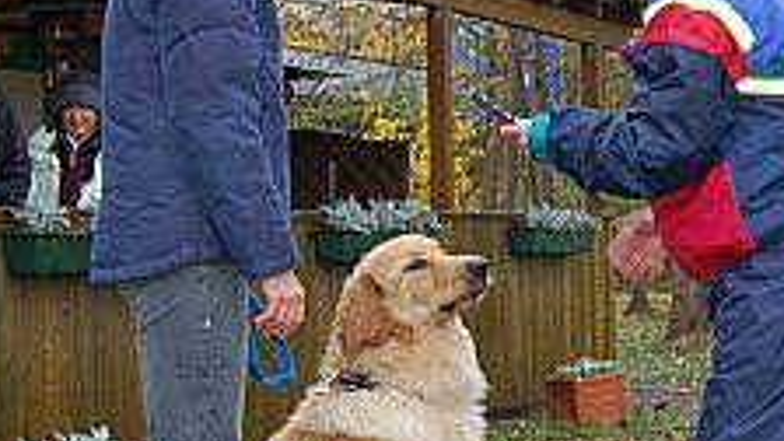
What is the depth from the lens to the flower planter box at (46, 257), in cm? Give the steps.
Edges: (3, 254), (90, 254)
Actual span across the line of sight ≈ 37.0 cm
Span in pixels = 90 − 3 = 87 px
Focal length ≈ 1820 px
Depth = focal length × actual span / span in pixels = 1820 × 37.0 / 87 = 774.0 cm
